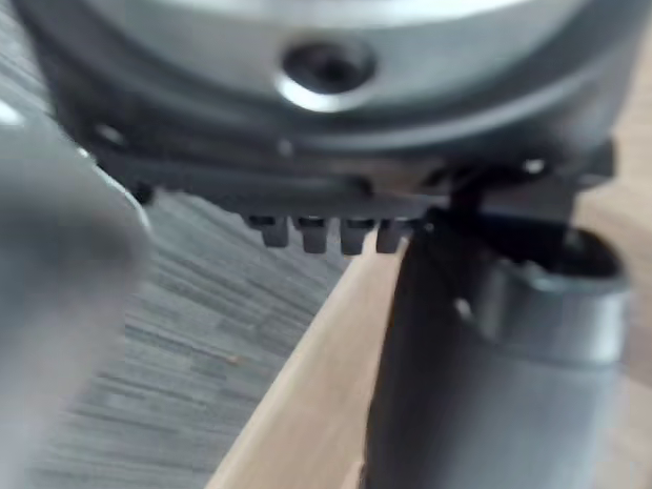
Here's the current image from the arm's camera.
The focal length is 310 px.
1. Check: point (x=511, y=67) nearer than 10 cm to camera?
yes
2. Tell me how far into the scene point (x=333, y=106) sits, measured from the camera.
approx. 5.0 cm
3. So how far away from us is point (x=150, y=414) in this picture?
approx. 68.1 cm
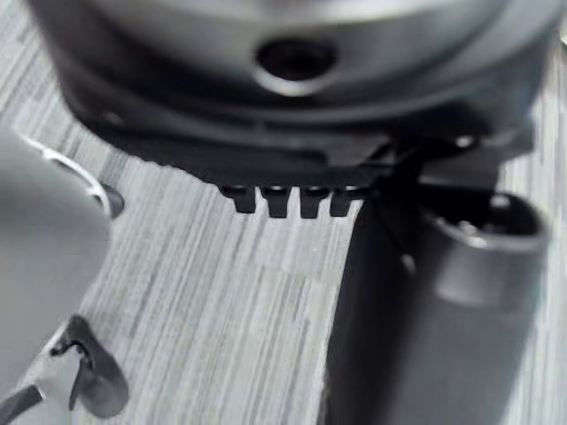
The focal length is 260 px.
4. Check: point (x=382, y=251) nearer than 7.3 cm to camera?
yes
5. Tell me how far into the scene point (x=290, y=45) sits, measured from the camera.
approx. 3.7 cm
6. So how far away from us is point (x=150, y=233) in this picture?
approx. 48.5 cm
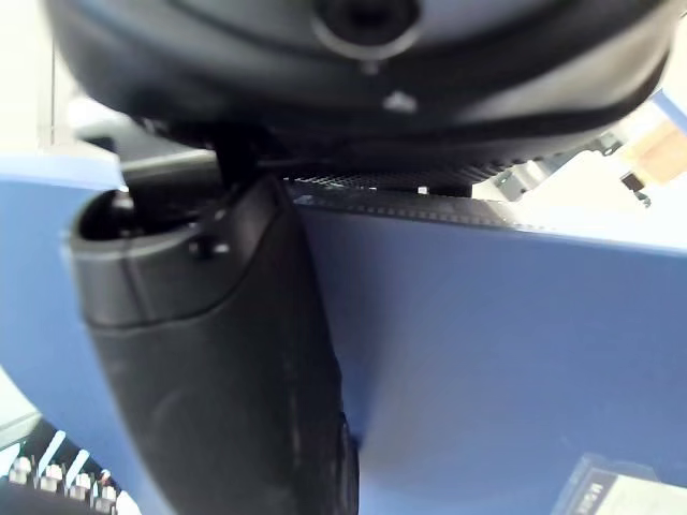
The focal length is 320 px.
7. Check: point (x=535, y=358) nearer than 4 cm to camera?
no
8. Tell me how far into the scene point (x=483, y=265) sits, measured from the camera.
approx. 7.6 cm
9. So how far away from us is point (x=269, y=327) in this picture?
approx. 5.8 cm
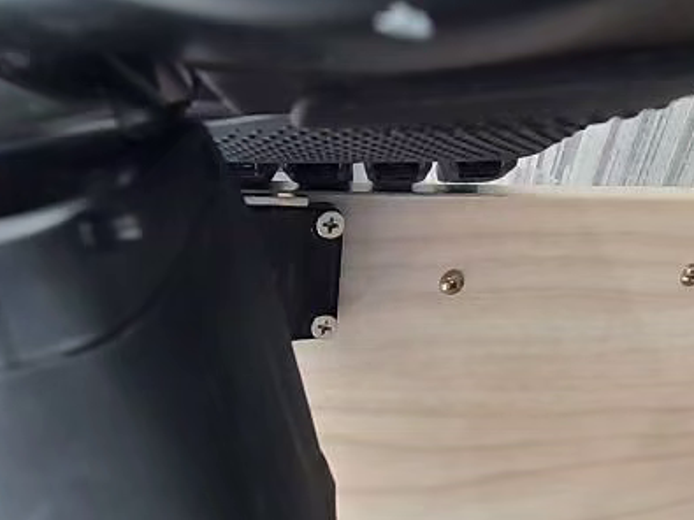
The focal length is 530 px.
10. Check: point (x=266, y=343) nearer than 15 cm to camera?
yes
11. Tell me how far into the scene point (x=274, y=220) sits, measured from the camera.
approx. 12.7 cm
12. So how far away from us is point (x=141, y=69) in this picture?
approx. 5.3 cm
